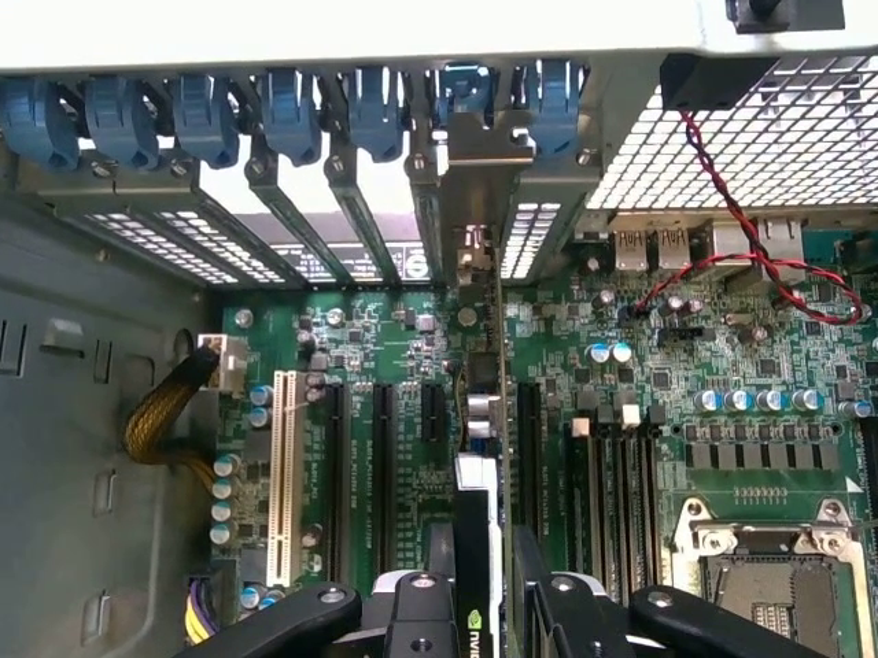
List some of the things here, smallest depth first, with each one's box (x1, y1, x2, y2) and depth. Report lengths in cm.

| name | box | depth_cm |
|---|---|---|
| blue plastic clip | [525, 60, 579, 158] | 11.7 |
| blue plastic clip | [259, 70, 322, 166] | 12.0 |
| blue plastic clip | [171, 74, 240, 169] | 12.2 |
| blue plastic clip | [348, 66, 403, 163] | 12.2 |
| blue plastic clip | [85, 75, 159, 170] | 12.3 |
| blue plastic clip | [0, 80, 80, 171] | 12.3 |
| blue plastic clip | [438, 64, 494, 126] | 12.4 |
| white expansion slot | [266, 371, 306, 588] | 21.4 |
| black memory slot | [638, 439, 661, 587] | 22.1 |
| black memory slot | [587, 436, 613, 592] | 22.1 |
| blue capacitor | [723, 389, 753, 413] | 22.3 |
| black memory slot | [612, 437, 635, 606] | 22.4 |
| black memory slot | [562, 424, 583, 572] | 22.4 |
| green motherboard | [214, 265, 878, 657] | 22.5 |
| black expansion slot | [421, 382, 447, 443] | 22.9 |
| black memory slot | [517, 382, 542, 537] | 22.9 |
| black memory slot | [324, 384, 353, 583] | 23.1 |
| black memory slot | [370, 384, 396, 573] | 23.2 |

